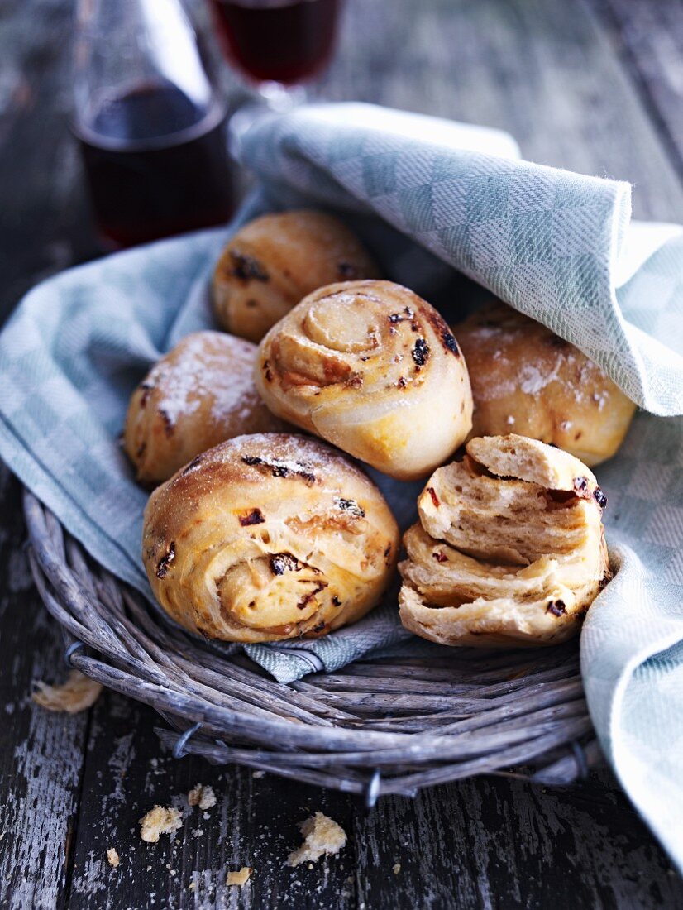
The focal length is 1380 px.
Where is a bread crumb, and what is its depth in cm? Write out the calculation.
Location: (67, 693)
Edges: (31, 697), (101, 690)
Size in pixels = √((101 − 31)² + (697 − 690)²) = 70 px
True size ≈ 2.7 cm
Distance = focal length × true size / size in pixels = 1380 × 2.7 / 70 = 53.2 cm
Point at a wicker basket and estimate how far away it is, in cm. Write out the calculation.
Location: (320, 710)
Edges: (52, 615), (598, 760)
Size in pixels = √((598 − 52)² + (760 − 615)²) = 565 px
True size ≈ 19.3 cm
Distance = focal length × true size / size in pixels = 1380 × 19.3 / 565 = 47.1 cm
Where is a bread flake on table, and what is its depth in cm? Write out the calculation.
Location: (317, 839)
Edges: (288, 864), (336, 822)
Size in pixels = √((336 − 288)² + (864 − 822)²) = 64 px
True size ≈ 2.2 cm
Distance = focal length × true size / size in pixels = 1380 × 2.2 / 64 = 47.4 cm
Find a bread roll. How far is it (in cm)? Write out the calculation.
Location: (269, 539)
Edges: (143, 547), (398, 534)
Size in pixels = √((398 − 143)² + (547 − 534)²) = 255 px
True size ≈ 9.1 cm
Distance = focal length × true size / size in pixels = 1380 × 9.1 / 255 = 49.2 cm
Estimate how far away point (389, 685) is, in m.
0.489
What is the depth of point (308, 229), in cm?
60.8
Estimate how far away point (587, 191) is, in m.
0.497
